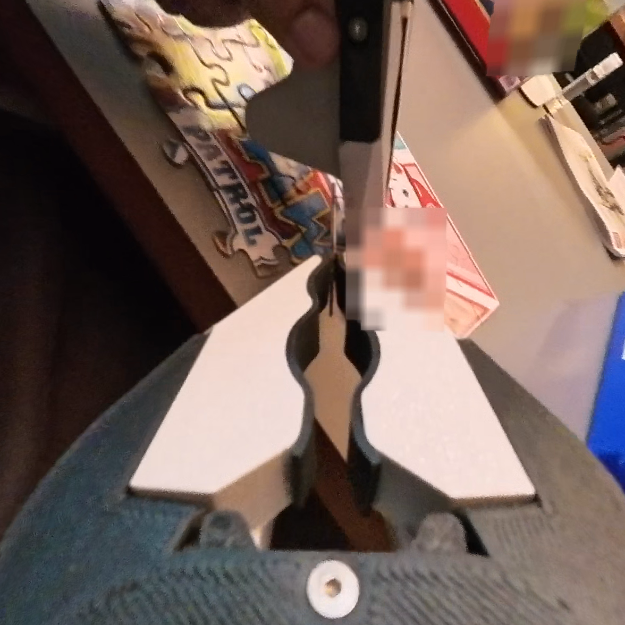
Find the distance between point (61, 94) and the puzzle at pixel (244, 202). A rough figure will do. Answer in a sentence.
I get 3 in.
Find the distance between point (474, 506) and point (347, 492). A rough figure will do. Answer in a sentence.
I get 5 in.
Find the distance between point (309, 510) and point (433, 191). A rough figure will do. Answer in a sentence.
I get 8 in.
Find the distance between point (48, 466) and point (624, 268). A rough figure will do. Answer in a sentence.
I get 23 in.
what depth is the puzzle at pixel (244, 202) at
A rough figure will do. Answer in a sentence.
That's 7 in.
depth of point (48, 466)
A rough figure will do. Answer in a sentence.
I'd estimate 7 in.
